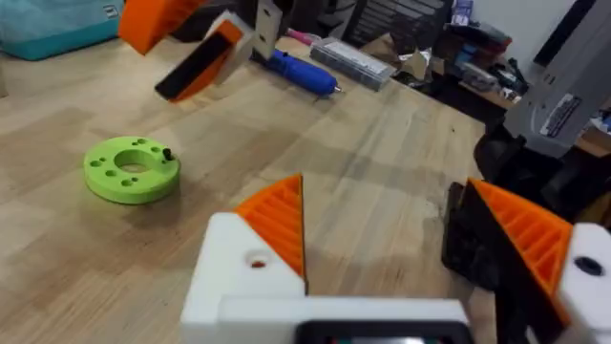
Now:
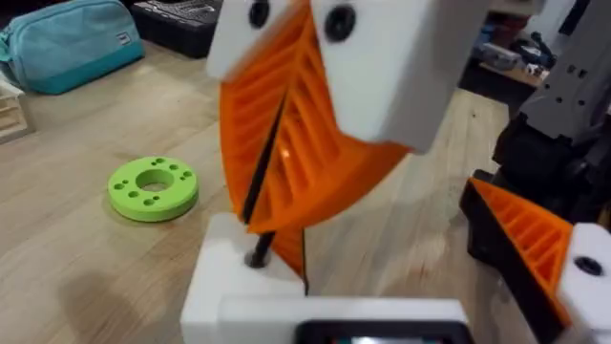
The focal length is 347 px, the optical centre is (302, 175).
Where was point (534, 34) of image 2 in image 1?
[511, 60]
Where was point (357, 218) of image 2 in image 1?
[337, 219]
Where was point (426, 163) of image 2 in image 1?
[407, 170]
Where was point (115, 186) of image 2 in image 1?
[91, 163]
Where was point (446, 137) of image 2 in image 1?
[426, 148]
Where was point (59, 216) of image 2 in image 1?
[27, 189]
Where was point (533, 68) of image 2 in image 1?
[507, 92]
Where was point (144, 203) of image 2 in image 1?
[122, 183]
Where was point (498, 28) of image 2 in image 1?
[479, 50]
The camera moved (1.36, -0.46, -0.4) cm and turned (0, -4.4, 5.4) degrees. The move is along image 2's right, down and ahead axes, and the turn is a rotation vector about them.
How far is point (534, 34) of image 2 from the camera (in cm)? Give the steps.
In image 1: (511, 60)
Lens distortion: small
Corrected for the turn = (511, 60) rotated by (0, 4.4, -5.4) degrees = (536, 33)
Parallax in x = 536 - 534 = 2 px, too small to triangulate
Estimated depth ≈ 204.6 cm
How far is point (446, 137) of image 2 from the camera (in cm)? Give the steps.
In image 1: (426, 148)
Lens distortion: small
Corrected for the turn = (426, 148) rotated by (0, 4.4, -5.4) degrees = (454, 134)
Parallax in x = 454 - 446 = 8 px, too small to triangulate
Estimated depth ≈ 63.9 cm
